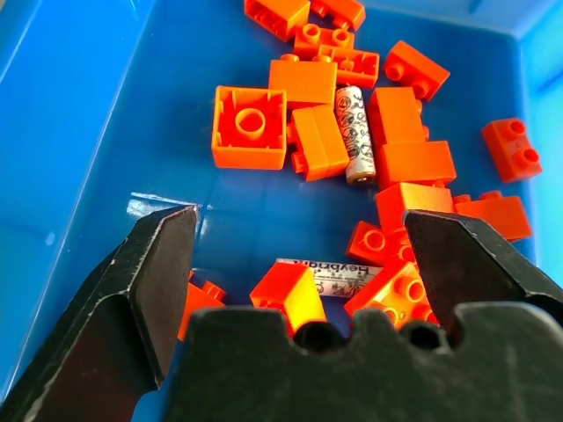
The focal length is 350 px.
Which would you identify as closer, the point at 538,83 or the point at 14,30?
the point at 14,30

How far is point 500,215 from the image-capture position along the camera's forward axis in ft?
0.475

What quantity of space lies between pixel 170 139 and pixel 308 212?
7.2cm

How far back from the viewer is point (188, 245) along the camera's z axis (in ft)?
0.310

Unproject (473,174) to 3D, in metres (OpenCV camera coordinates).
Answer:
(0.093, -0.017, 0.164)

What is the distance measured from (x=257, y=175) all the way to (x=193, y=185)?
2.9cm

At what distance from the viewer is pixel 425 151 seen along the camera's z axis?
0.500 ft

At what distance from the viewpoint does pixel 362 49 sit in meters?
0.186

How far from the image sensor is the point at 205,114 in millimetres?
167

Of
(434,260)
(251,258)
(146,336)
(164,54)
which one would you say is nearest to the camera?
(146,336)

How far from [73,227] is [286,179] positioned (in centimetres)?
9.2

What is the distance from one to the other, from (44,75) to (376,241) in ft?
0.449

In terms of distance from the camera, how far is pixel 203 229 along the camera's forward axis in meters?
0.147

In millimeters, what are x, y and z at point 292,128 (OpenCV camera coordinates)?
(7, -36, 155)

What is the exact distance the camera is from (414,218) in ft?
0.328

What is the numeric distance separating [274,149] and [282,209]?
27 millimetres

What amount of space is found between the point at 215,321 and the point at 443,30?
214mm

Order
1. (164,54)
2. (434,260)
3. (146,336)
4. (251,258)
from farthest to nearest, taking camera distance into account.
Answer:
1. (164,54)
2. (251,258)
3. (434,260)
4. (146,336)

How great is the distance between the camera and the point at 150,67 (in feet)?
0.572

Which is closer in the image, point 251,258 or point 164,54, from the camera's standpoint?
point 251,258

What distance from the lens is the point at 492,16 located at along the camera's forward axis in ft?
0.621

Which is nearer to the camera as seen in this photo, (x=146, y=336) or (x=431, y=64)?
(x=146, y=336)

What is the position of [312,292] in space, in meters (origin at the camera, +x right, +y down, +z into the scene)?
(0.013, 0.029, 0.124)
